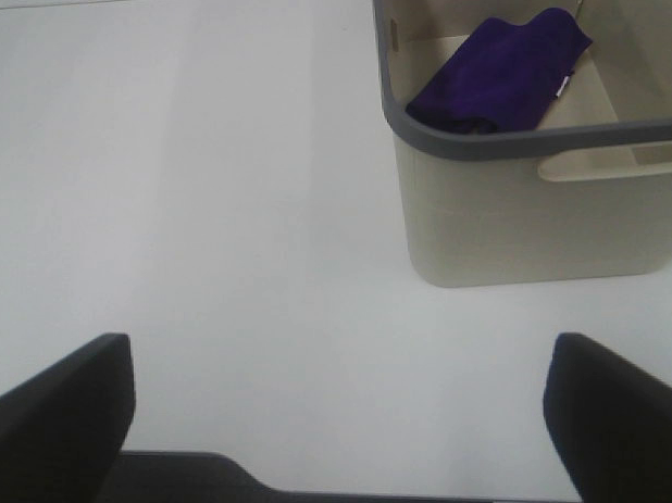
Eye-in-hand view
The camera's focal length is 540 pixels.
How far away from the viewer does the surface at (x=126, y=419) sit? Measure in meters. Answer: Roughly 0.117 m.
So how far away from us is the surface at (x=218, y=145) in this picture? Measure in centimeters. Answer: Roughly 57.0 cm.
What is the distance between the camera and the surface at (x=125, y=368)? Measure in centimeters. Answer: Roughly 11.6 cm.
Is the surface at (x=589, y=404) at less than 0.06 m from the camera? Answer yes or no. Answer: No.
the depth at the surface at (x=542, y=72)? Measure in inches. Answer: Roughly 21.0 in.
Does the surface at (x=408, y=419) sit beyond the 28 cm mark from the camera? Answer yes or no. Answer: Yes.
